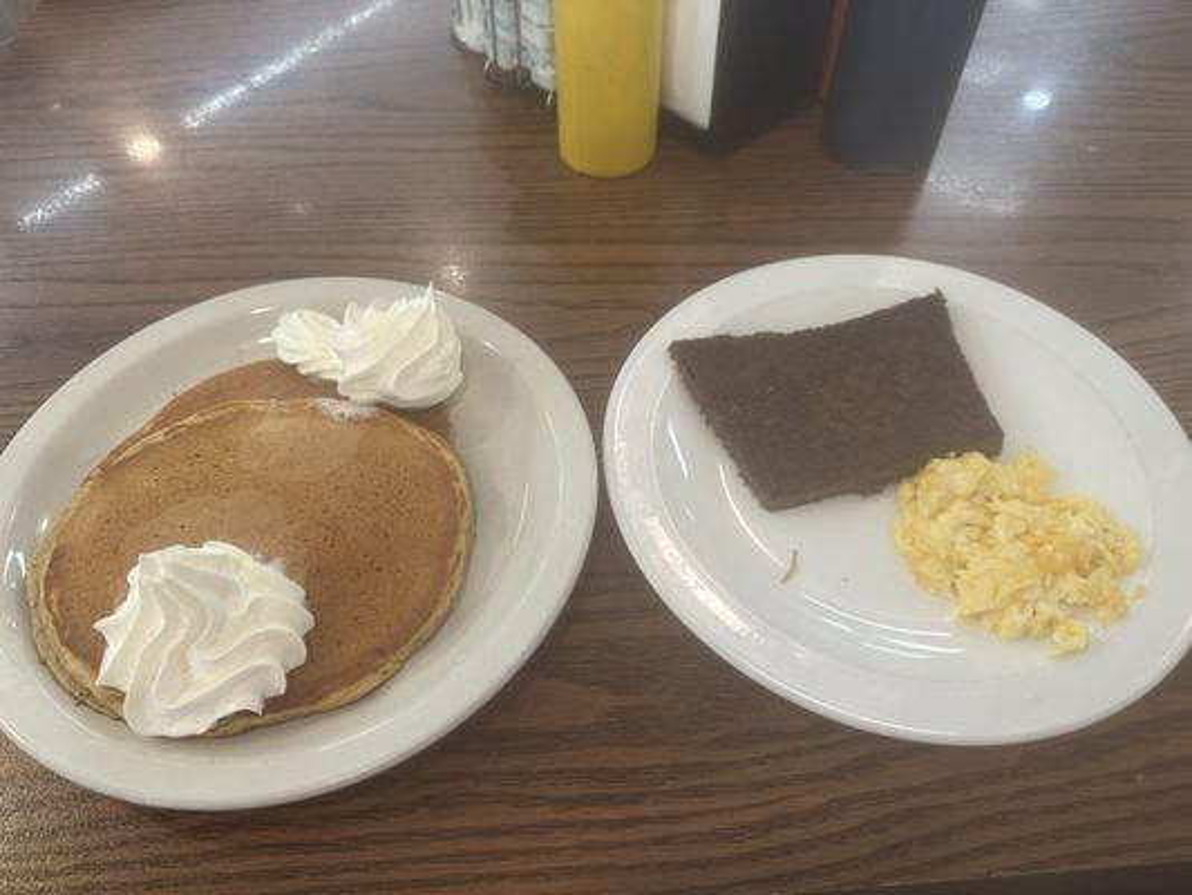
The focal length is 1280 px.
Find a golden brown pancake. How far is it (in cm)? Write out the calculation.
Location: (285, 511)
Endpoints: (34, 560), (468, 520)
Span in pixels = sqrt((468 - 34)^2 + (560 - 520)^2) = 436 px
True span ≈ 16.4 cm
Distance = focal length * true span / span in pixels = 1280 * 16.4 / 436 = 48.1 cm
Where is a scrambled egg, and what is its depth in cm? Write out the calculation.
Location: (1014, 549)
Endpoints: (900, 495), (1130, 600)
Span in pixels = sqrt((1130 - 900)^2 + (600 - 495)^2) = 253 px
True span ≈ 9.5 cm
Distance = focal length * true span / span in pixels = 1280 * 9.5 / 253 = 48.1 cm
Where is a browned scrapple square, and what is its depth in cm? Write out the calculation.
Location: (839, 401)
Endpoints: (701, 408), (980, 394)
Span in pixels = sqrt((980 - 701)^2 + (408 - 394)^2) = 279 px
True span ≈ 11.5 cm
Distance = focal length * true span / span in pixels = 1280 * 11.5 / 279 = 52.8 cm
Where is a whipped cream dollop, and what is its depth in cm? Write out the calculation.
Location: (202, 638)
Endpoints: (103, 685), (296, 585)
Span in pixels = sqrt((296 - 103)^2 + (685 - 585)^2) = 217 px
True span ≈ 7.5 cm
Distance = focal length * true span / span in pixels = 1280 * 7.5 / 217 = 44.2 cm
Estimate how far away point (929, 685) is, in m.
0.444
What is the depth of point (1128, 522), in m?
0.494
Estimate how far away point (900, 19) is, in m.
0.586
